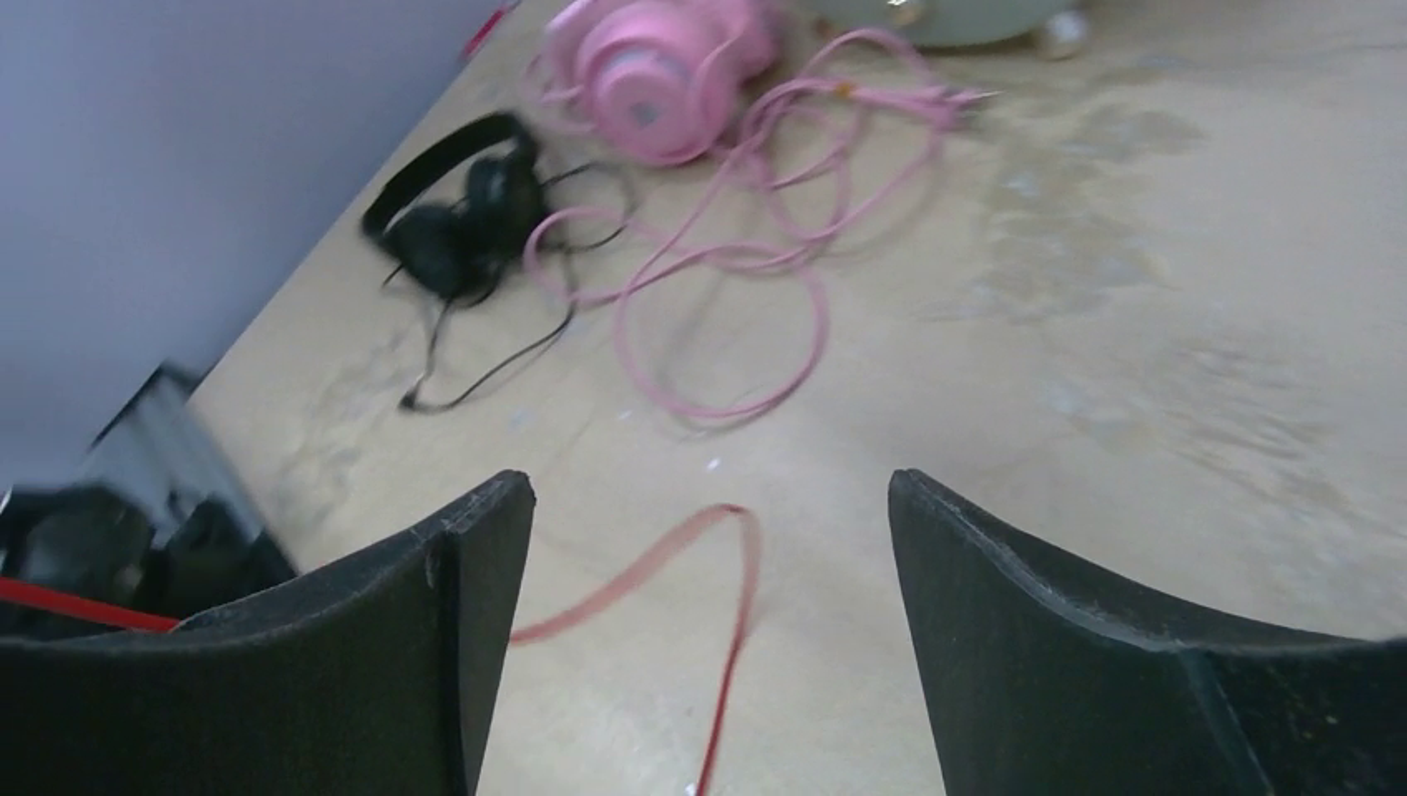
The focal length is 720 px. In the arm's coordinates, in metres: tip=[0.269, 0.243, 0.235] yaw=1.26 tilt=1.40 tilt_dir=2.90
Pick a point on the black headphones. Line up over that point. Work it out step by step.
Black headphones: at (457, 241)
Spot straight below the gripper: (905, 650)
Error right in the image ≈ -0.267 m
Error up in the image ≈ 0.286 m
Image right, in the arm's axes = (cos(yaw), sin(yaw)) = (cos(1.26), sin(1.26)) = (0.306, 0.952)
Image up, in the arm's axes = (-sin(yaw), cos(yaw)) = (-0.952, 0.306)
Move = error right × image right + error up × image up = -0.267 × (0.306, 0.952) + 0.286 × (-0.952, 0.306) = (-0.354, -0.167) m
Target = tip + move = (0.269, 0.243) + (-0.354, -0.167) = (-0.085, 0.076) m
Distance to move = √((-0.354)² + (-0.167)²) = 0.391 m
Lined up before moving (within 0.02 m)? 0.391 ≥ 0.02, so no
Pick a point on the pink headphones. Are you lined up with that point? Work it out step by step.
Pink headphones: at (652, 58)
Spot straight below the gripper: (905, 650)
Error right in the image ≈ -0.093 m
Error up in the image ≈ 0.338 m
Image right, in the arm's axes = (cos(yaw), sin(yaw)) = (cos(1.26), sin(1.26)) = (0.306, 0.952)
Image up, in the arm's axes = (-sin(yaw), cos(yaw)) = (-0.952, 0.306)
Move = error right × image right + error up × image up = -0.093 × (0.306, 0.952) + 0.338 × (-0.952, 0.306) = (-0.350, 0.015) m
Target = tip + move = (0.269, 0.243) + (-0.350, 0.015) = (-0.081, 0.258) m
Distance to move = √((-0.350)² + 0.015²) = 0.350 m
Lined up (within 0.02 m)? 0.350 ≥ 0.02, so no
